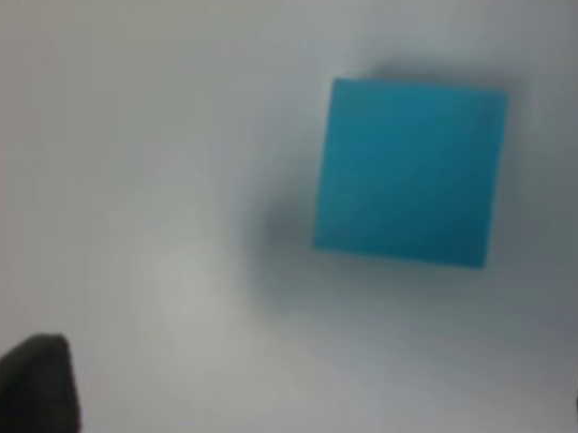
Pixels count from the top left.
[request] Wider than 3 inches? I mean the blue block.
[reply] Nope
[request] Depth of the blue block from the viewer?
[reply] It's about 5.9 inches away.
